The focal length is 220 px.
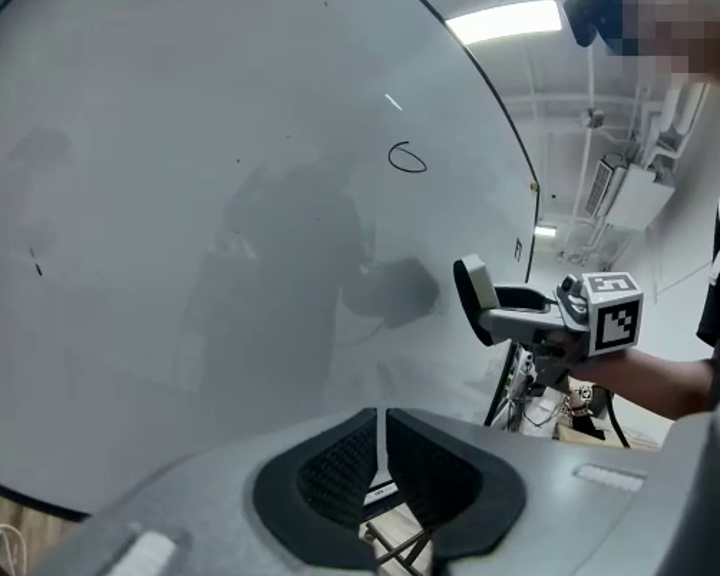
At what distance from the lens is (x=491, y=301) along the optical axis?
8.68 inches

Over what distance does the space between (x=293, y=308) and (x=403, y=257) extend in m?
0.153

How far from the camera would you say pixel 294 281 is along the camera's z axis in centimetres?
20.2

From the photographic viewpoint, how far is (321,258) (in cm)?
21.5

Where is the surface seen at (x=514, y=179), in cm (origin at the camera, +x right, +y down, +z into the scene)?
(41.9, -31.3, 48.8)

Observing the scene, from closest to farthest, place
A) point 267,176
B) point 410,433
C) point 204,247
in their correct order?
1. point 410,433
2. point 204,247
3. point 267,176

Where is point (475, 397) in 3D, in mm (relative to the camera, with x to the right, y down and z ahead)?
(305, 292, 484)

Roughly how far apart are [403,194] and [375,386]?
10.10 inches

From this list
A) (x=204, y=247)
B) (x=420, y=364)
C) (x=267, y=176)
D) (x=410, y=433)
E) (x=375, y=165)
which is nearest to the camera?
(x=410, y=433)

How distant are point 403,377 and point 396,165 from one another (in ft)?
0.971

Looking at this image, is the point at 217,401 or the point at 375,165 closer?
the point at 217,401

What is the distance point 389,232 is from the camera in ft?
0.850

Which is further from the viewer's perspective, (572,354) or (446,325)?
(446,325)

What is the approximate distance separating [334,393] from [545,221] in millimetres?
4196

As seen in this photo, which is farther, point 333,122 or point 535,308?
point 535,308

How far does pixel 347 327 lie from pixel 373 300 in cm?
4.5

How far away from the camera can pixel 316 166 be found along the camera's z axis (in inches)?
7.91

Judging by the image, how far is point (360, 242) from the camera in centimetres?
23.8

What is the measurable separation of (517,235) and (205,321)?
2.303 feet

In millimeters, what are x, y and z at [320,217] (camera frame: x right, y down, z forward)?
(-39, -70, 210)

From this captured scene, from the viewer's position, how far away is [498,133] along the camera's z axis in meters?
0.421

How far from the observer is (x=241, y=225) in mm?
171

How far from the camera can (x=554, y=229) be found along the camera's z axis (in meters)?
2.387
